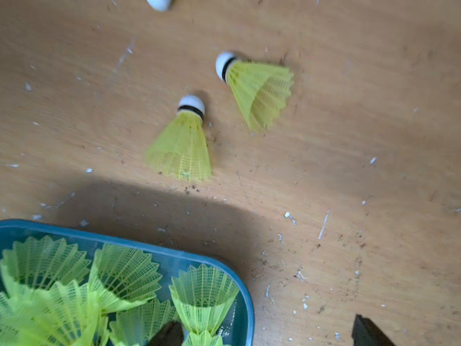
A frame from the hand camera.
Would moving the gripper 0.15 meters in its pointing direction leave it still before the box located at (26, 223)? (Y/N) N
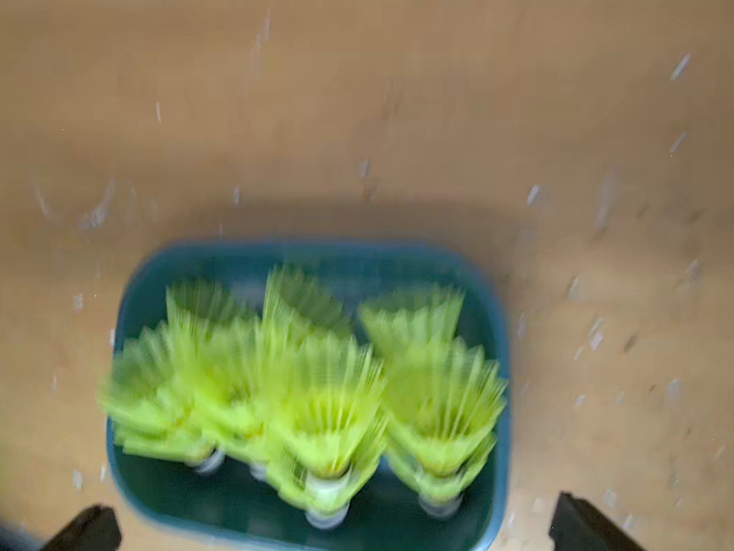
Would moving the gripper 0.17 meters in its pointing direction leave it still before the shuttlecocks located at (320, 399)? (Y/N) N
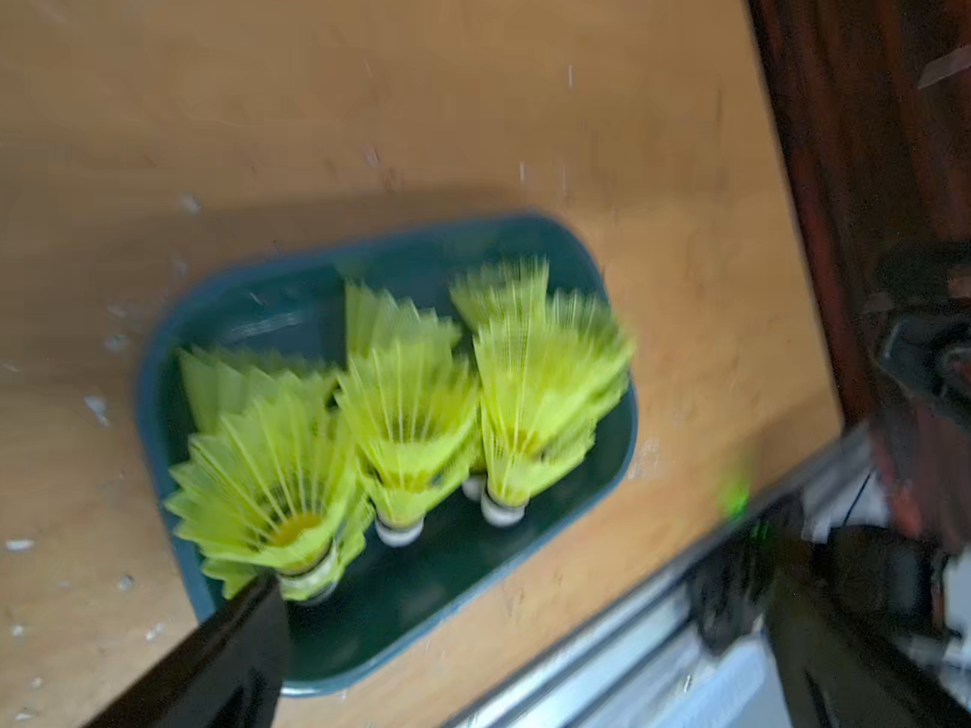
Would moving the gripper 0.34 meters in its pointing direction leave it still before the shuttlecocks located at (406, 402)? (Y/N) N
